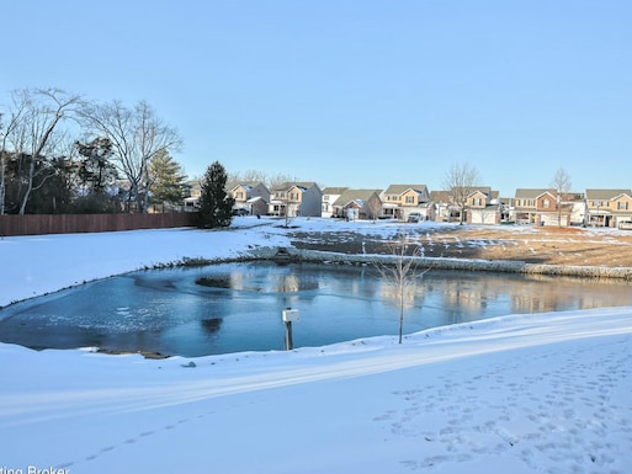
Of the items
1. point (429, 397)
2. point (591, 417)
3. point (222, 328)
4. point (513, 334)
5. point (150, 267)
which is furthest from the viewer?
point (150, 267)

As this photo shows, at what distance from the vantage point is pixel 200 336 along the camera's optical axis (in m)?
14.5

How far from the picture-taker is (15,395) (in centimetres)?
708

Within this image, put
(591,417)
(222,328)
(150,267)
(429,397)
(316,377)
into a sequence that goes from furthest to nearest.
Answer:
1. (150,267)
2. (222,328)
3. (316,377)
4. (429,397)
5. (591,417)

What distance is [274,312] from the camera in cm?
1854

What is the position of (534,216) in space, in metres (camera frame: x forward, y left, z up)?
(76.14, -34.87, 3.34)

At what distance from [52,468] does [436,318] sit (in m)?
15.2

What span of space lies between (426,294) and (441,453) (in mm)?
19936

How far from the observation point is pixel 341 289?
82.0ft

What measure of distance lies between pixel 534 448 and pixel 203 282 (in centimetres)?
2426

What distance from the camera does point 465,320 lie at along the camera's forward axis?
57.6ft

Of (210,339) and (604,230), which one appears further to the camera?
(604,230)

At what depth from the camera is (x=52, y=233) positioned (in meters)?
35.3

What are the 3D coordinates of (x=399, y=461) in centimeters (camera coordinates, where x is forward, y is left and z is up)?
(431, -75, -201)

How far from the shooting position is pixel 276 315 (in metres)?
17.8

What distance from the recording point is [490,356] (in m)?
8.76

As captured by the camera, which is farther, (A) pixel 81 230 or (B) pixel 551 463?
(A) pixel 81 230

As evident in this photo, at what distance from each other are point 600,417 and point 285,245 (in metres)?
40.1

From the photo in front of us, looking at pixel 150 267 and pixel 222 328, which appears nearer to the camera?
pixel 222 328

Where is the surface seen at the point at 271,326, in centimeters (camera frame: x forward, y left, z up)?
(1588, 146, -297)

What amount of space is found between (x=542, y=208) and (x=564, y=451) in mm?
78453

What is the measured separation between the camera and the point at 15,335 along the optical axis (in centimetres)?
1443

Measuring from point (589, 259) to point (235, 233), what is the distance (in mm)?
31183
